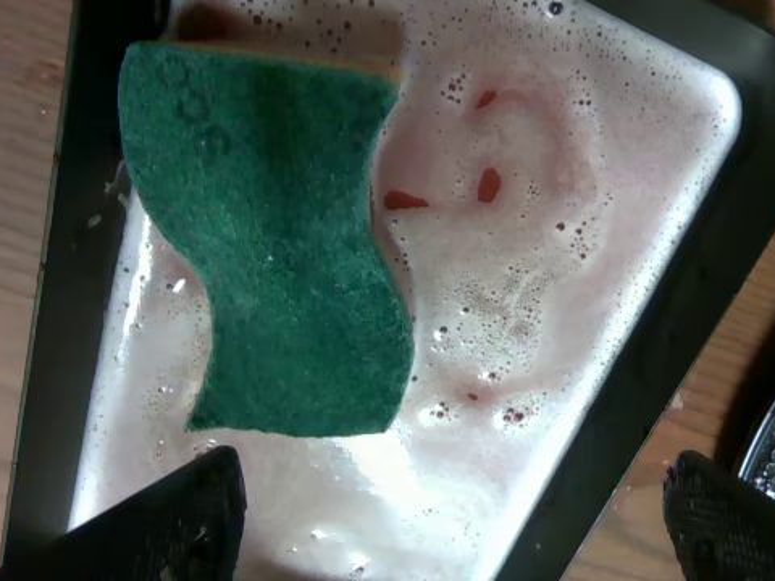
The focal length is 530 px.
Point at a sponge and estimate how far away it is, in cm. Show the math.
Position in the image: (284, 242)
Endpoints: (254, 56), (278, 433)
Size in the image = √((278 − 254)² + (433 − 56)²) = 378 px
Actual size ≈ 11.4 cm
Distance = focal length × actual size ÷ size in the image = 530 × 11.4 ÷ 378 = 16.0 cm
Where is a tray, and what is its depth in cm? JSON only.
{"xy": [598, 307], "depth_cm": 20.3}
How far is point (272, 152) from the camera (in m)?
0.136
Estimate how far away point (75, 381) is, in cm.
18.4
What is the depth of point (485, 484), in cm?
22.9
